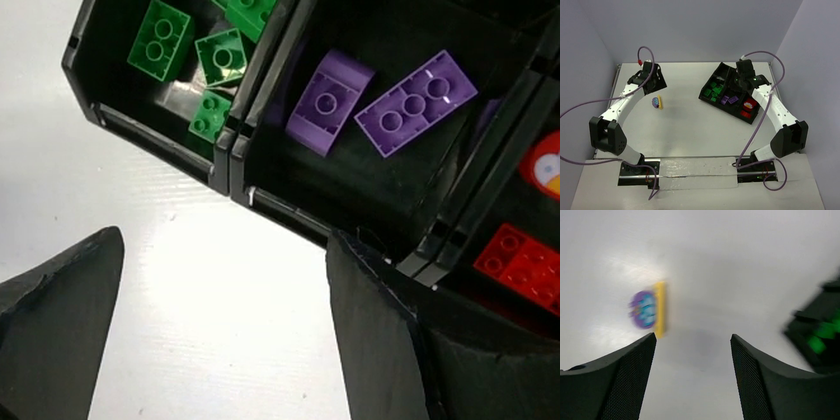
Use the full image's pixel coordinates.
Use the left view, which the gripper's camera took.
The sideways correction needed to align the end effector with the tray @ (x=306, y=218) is 0.045 m right.
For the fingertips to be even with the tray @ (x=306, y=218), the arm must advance 0.095 m.
